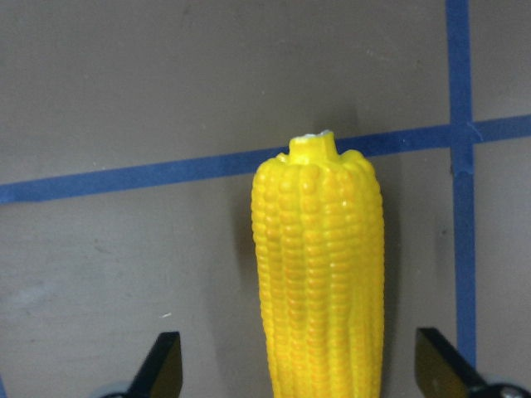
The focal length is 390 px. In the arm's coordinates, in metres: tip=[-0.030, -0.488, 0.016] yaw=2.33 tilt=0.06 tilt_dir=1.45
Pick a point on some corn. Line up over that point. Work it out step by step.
Corn: pixel (319, 249)
Spot straight below the gripper: (295, 338)
Offset right in the image ≈ 0.007 m
Offset up in the image ≈ 0.044 m
Image right, in the arm's axes = (cos(yaw), sin(yaw)) = (cos(2.33), sin(2.33)) = (-0.688, 0.725)
Image up, in the arm's axes = (-sin(yaw), cos(yaw)) = (-0.725, -0.688)
Move = offset right × image right + offset up × image up = 0.007 × (-0.688, 0.725) + 0.044 × (-0.725, -0.688) = (-0.037, -0.025) m
Goal = tip + move = (-0.030, -0.488) + (-0.037, -0.025) = (-0.067, -0.513) m
Distance to move = √((-0.037)² + (-0.025)²) = 0.045 m
Lined up already (within 0.02 m)? 0.045 ≥ 0.02, so no
